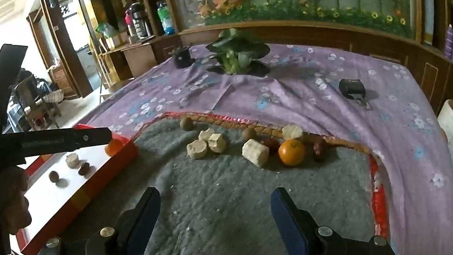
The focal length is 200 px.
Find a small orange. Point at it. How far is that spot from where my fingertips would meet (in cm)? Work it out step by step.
Where the fingertips would meet: at (214, 195), depth ≈ 12.9 cm
Small orange: at (291, 151), depth ≈ 22.8 cm
Ahead = object depth − fingertip depth = 22.8 − 12.9 = 9.9 cm
Right of the fingertips ≈ 9.3 cm
Down from the fingertips ≈ -2.2 cm
Total distance = √(ahead² + right² + down²) = √(9.9² + 9.3² + (-2.2)²) = 13.8 cm
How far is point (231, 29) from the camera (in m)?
0.447
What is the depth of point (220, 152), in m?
0.283
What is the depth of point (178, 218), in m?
0.217
